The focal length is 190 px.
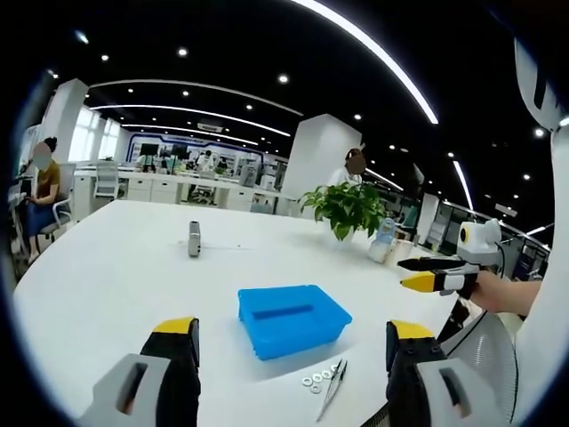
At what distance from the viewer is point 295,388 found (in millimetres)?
182

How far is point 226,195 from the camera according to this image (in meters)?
2.68

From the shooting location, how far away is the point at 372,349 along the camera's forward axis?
0.28 metres

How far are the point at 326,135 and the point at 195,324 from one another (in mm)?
3325

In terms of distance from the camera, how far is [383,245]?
76.7 cm

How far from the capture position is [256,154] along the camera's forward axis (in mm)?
5038

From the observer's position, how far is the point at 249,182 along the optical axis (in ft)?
10.42

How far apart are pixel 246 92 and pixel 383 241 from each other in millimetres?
3733

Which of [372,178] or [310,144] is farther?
[372,178]

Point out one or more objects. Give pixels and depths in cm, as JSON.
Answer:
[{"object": "container", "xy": [307, 332], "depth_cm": 23.2}]

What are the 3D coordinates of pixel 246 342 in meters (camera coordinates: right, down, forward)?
(-0.076, 0.173, 0.247)

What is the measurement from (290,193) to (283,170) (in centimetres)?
156.1

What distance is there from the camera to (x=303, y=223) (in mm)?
1218

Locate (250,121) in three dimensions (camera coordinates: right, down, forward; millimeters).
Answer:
(-1169, -2812, 4155)

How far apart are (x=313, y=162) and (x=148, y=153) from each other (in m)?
4.12

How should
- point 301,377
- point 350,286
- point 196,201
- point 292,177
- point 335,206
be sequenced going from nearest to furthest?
point 301,377
point 350,286
point 335,206
point 292,177
point 196,201

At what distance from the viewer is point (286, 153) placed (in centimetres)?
497.5

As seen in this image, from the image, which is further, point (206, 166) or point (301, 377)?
point (206, 166)
